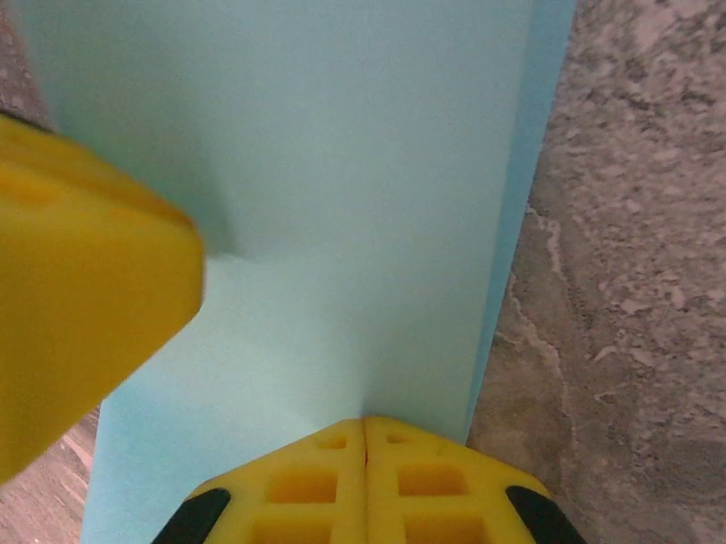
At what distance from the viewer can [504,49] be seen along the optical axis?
0.063 m

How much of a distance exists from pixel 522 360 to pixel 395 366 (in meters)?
0.024

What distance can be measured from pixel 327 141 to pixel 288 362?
4.8cm

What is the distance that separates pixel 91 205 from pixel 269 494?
0.160ft

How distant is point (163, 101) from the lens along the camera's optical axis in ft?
0.299

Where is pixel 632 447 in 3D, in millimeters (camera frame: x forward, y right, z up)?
(71, 44, -28)

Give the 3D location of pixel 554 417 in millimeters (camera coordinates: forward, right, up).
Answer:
(76, 33, -25)

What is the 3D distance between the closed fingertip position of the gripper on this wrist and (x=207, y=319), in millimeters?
47

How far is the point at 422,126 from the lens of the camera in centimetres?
7.1

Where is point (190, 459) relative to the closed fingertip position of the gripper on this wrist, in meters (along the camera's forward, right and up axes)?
(0.029, -0.049, -0.016)

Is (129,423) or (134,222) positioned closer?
(134,222)

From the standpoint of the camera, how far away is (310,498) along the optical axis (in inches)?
2.83

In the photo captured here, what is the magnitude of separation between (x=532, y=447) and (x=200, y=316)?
0.252 feet

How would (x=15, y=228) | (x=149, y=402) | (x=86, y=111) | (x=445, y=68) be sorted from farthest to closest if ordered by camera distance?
1. (x=149, y=402)
2. (x=86, y=111)
3. (x=445, y=68)
4. (x=15, y=228)

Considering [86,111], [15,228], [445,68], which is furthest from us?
[86,111]

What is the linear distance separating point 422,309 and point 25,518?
206mm

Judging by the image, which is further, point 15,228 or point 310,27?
point 310,27

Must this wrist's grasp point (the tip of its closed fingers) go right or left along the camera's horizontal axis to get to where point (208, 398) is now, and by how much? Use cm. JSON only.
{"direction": "left", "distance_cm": 4.1}

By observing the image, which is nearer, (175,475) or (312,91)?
(312,91)

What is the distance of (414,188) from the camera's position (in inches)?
2.93

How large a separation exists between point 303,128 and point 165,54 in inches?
1.37

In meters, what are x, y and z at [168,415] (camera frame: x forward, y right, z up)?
(0.121, -0.054, -0.039)

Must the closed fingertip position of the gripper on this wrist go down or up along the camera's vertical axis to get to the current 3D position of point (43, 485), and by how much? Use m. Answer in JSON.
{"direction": "down", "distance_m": 0.046}

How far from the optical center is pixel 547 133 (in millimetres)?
64

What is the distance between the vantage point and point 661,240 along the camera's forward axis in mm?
62

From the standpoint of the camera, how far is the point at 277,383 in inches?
3.96

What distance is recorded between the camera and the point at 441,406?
8.4cm
